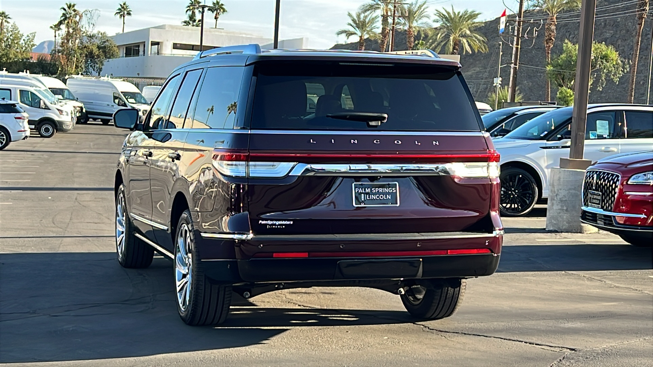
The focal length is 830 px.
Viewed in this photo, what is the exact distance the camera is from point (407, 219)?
212 inches

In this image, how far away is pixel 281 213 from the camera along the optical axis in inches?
205

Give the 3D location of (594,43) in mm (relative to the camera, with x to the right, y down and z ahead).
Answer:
(25202, -13128, 78188)

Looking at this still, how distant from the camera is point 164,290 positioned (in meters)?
7.34

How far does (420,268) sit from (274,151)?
1224mm

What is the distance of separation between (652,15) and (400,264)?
64.6 m

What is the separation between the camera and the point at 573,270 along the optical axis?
901 cm

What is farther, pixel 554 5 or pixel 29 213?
pixel 554 5

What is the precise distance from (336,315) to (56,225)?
5.85 metres

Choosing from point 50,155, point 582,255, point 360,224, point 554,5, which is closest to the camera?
point 360,224

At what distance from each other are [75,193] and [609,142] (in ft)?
30.8

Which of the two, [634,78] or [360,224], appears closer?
[360,224]

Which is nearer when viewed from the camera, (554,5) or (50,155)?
(50,155)

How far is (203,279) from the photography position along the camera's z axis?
5.63 metres

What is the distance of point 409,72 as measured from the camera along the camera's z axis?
5801 mm

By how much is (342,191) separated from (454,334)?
61.2 inches

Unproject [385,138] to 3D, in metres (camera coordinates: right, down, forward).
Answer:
(0.38, -0.29, 5.42)

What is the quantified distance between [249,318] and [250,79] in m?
1.97

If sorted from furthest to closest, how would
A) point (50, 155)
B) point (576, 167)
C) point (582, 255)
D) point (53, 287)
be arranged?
1. point (50, 155)
2. point (576, 167)
3. point (582, 255)
4. point (53, 287)

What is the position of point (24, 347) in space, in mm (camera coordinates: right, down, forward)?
(-1984, 1080, 5473)

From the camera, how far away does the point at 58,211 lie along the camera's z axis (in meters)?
12.6

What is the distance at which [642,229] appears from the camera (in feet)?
30.0

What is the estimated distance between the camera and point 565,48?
75438mm
